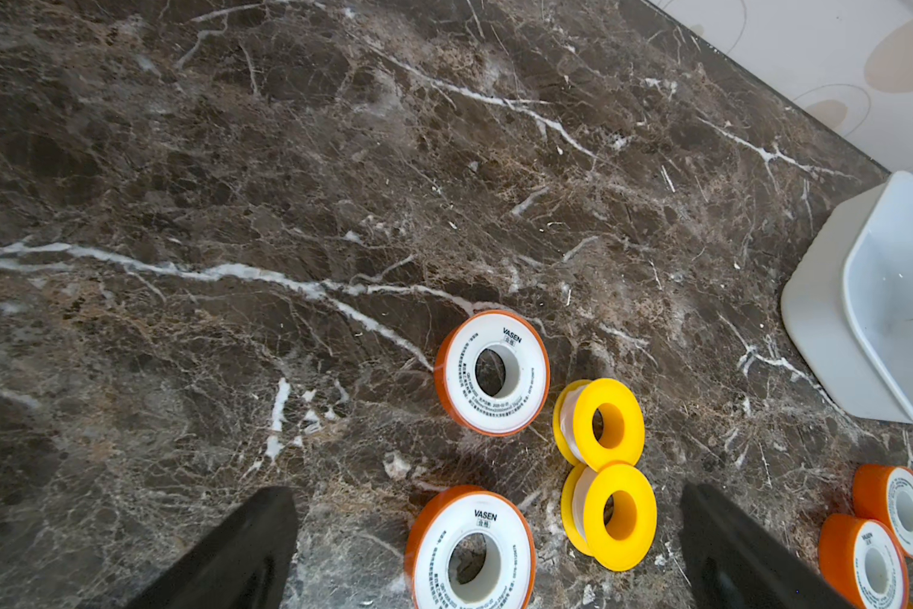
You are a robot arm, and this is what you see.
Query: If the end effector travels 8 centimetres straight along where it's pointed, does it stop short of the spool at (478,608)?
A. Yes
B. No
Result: B
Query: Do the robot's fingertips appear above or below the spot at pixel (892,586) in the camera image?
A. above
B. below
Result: A
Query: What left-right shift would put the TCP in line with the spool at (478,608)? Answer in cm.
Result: 0.3 centimetres left
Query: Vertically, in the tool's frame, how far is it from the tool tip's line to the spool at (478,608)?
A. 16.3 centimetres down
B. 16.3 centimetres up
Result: A
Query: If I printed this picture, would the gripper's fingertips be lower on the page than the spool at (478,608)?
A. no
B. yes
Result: A
